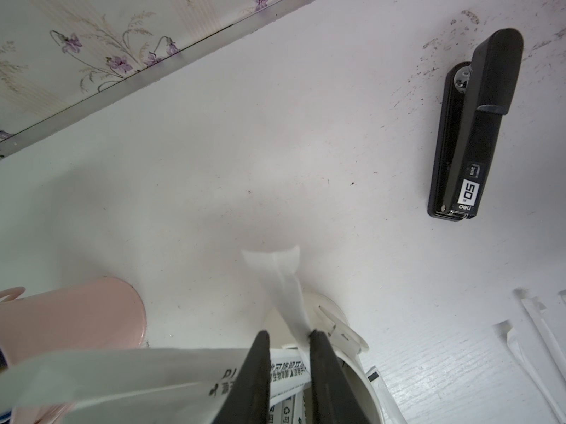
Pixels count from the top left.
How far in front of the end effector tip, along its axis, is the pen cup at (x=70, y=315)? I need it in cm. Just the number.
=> 7.0
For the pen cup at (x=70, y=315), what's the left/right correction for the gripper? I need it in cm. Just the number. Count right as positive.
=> -17.8
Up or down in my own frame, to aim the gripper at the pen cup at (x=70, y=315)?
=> down
